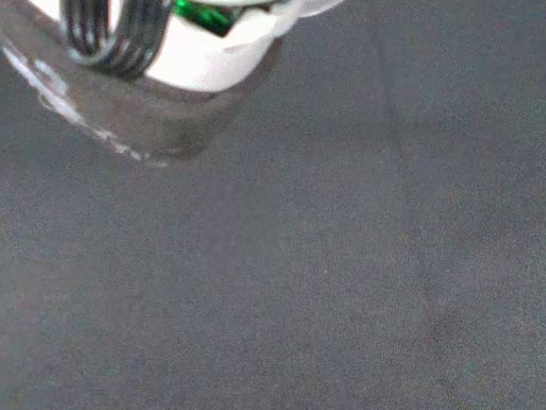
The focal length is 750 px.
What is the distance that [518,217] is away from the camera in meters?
0.291

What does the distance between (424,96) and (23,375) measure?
208 millimetres

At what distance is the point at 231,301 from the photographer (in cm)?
27.8

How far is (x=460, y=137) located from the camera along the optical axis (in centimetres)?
32.4

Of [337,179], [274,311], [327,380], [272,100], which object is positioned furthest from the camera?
[272,100]

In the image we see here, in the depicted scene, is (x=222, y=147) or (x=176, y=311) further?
(x=222, y=147)

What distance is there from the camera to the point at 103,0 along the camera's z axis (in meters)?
0.110

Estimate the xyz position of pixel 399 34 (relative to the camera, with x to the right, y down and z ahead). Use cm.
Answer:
(6.3, -8.5, 37.7)

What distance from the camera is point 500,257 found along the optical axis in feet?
0.914

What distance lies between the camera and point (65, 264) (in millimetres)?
299

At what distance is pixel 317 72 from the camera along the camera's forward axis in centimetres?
36.4

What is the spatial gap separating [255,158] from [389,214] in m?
0.067

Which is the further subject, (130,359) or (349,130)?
(349,130)

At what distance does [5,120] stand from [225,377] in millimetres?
185

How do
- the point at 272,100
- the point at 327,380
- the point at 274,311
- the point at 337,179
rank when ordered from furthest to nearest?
the point at 272,100
the point at 337,179
the point at 274,311
the point at 327,380

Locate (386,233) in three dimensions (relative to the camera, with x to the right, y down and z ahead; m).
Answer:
(0.044, 0.011, 0.292)

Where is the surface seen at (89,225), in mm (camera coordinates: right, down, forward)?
(-76, 9, 312)

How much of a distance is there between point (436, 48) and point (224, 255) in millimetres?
155

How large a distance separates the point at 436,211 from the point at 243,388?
106 millimetres

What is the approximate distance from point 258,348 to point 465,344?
0.236 feet

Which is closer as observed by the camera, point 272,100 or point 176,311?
point 176,311

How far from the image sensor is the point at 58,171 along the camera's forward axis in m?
0.336

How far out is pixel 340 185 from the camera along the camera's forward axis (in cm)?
31.3
